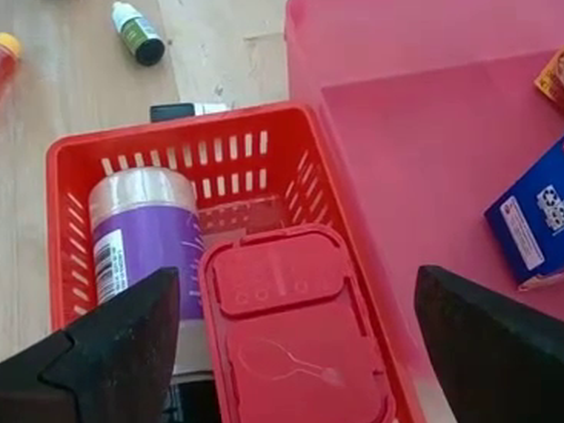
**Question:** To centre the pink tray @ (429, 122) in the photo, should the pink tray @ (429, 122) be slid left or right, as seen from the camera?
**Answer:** Left.

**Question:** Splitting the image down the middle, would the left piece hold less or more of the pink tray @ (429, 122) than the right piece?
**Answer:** Less.

